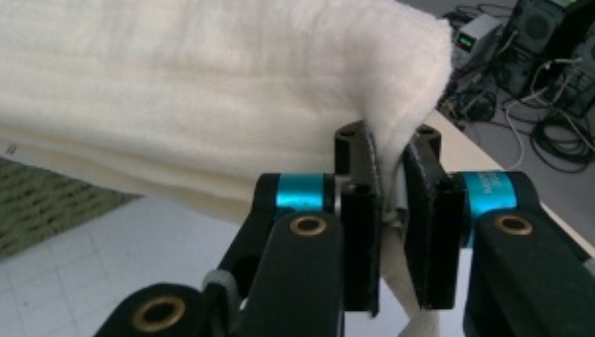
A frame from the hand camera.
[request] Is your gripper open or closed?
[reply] Closed on some cloth
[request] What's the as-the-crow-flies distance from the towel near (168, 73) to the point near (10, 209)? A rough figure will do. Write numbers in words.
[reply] One hundred eighty-one millimetres.
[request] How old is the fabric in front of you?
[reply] I can't tell its age from the photo.
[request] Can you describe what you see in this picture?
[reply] A black gripper with shiny blue bands is pinching a piece of cream cloth, with a green textured item at the left and cables and electronic equipment on the floor in the background.
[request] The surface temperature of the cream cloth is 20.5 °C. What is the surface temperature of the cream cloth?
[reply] The cream cloth's surface temperature is 20.5 °C.
